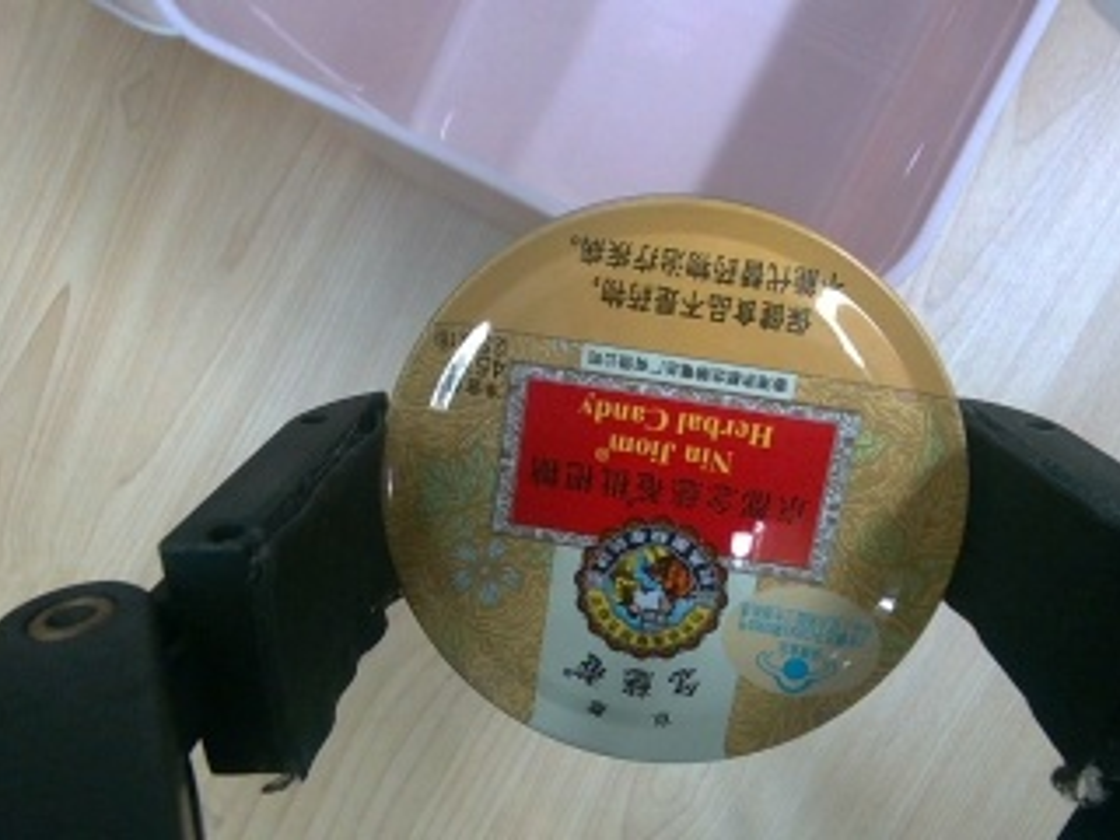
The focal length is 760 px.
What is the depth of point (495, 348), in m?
0.086
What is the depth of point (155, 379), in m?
0.280
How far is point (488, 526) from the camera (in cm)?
8.9
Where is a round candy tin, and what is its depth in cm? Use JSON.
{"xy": [673, 502], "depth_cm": 8.7}
